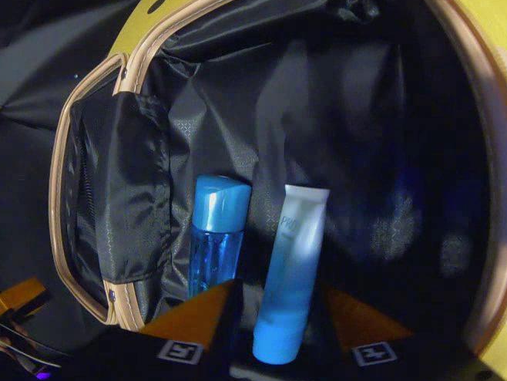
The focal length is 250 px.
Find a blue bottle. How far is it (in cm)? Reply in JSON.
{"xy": [218, 238], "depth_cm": 14.8}
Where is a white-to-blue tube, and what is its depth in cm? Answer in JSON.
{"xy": [291, 273], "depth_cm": 12.0}
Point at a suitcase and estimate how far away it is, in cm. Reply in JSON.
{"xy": [318, 89], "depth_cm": 15.1}
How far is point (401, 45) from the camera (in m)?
0.116
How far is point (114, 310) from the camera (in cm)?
15.2
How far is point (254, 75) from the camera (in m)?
0.178
